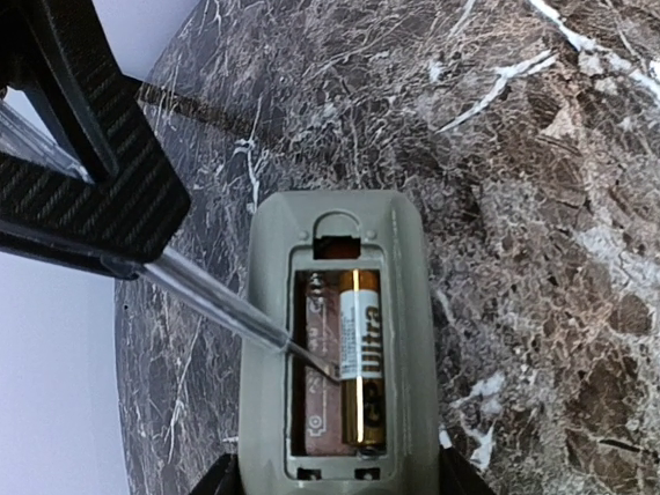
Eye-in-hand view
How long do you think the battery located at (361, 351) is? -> Around 1.7 inches.
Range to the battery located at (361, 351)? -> Around 3.5 inches.
